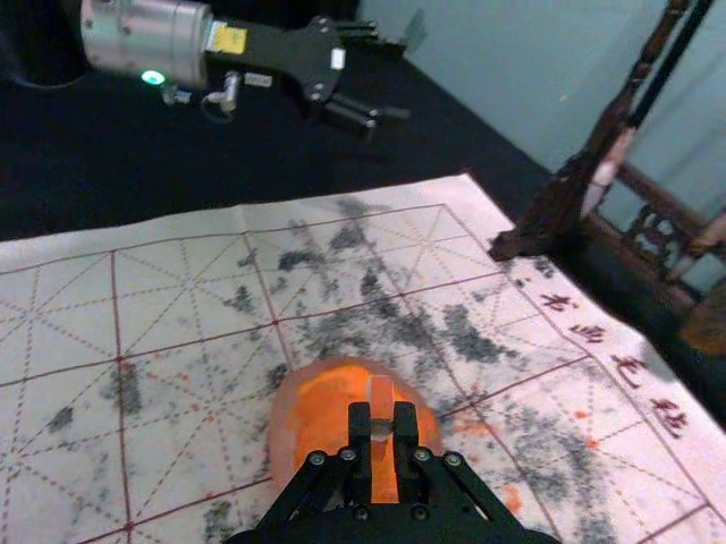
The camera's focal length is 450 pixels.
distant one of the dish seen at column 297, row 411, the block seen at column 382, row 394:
dish
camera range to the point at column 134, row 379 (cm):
26.5
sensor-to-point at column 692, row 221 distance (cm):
27.3
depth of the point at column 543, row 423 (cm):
26.9
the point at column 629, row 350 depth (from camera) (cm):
31.5
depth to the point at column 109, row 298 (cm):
30.4
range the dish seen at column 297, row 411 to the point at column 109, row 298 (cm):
16.0
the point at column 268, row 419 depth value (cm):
25.8
